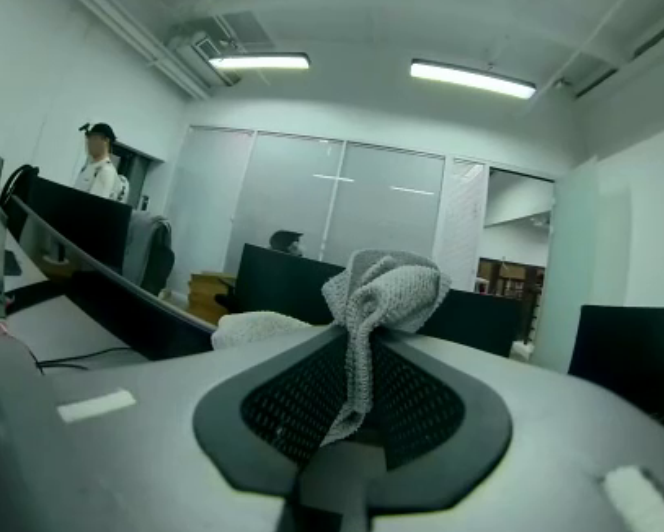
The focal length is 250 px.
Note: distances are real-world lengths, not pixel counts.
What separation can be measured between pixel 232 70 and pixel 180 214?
209.5cm

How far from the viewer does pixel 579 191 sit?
1.616m

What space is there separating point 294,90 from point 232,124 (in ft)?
3.109

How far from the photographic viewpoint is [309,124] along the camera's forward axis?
8.531ft

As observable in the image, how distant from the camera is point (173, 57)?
6.765ft

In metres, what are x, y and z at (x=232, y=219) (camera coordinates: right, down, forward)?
(-1.216, -0.526, 2.880)

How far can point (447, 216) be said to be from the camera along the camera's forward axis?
237.5cm

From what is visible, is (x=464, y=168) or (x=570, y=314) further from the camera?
(x=464, y=168)

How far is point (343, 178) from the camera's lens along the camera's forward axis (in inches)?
101.20

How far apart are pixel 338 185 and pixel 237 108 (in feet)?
6.012

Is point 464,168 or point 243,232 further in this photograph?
point 243,232

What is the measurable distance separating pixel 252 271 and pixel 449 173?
2491mm

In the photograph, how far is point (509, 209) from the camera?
88.67 inches

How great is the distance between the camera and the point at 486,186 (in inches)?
88.67

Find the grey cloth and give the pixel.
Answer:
(377,284)

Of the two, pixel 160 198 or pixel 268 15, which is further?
pixel 160 198

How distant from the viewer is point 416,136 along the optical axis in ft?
7.735

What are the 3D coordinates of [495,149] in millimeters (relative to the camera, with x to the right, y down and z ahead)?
(1844, -1250, 2181)
